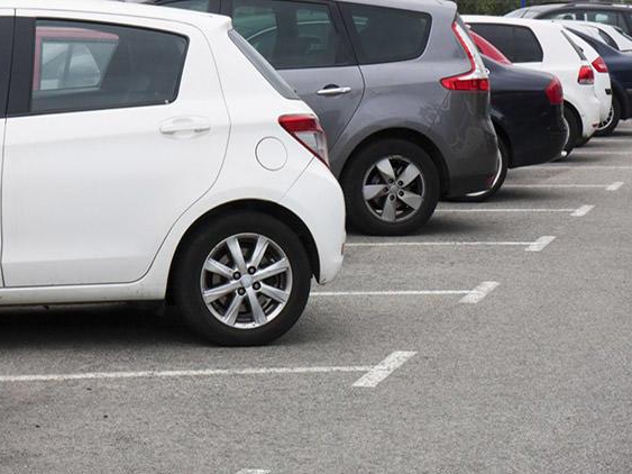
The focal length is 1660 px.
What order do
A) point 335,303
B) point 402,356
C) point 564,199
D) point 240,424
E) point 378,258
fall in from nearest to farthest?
point 240,424, point 402,356, point 335,303, point 378,258, point 564,199

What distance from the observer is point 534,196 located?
15109mm

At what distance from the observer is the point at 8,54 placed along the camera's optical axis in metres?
7.49

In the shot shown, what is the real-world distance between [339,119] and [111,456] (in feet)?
19.9

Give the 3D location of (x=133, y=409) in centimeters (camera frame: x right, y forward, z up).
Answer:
(-72, 655, -68)

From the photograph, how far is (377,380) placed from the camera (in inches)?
279

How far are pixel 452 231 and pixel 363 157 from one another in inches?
40.1

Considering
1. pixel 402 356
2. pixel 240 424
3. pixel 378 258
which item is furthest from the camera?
pixel 378 258

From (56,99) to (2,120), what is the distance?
27cm

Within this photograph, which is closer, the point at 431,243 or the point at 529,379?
the point at 529,379

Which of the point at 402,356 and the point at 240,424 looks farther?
the point at 402,356

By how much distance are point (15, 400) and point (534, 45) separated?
39.3 ft

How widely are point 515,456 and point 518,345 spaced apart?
2096 mm

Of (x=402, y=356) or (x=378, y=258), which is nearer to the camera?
(x=402, y=356)

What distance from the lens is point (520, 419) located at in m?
6.31

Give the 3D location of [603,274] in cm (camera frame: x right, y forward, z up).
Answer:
(175, 1013, -23)

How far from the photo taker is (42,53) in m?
7.52

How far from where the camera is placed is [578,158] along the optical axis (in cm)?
1939

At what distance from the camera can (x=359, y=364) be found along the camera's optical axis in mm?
7417

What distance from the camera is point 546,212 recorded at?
1369 centimetres

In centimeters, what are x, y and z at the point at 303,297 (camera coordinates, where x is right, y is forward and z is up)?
(-6, 775, -28)

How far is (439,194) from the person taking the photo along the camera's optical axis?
12.0 m

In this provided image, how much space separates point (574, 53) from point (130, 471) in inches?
515
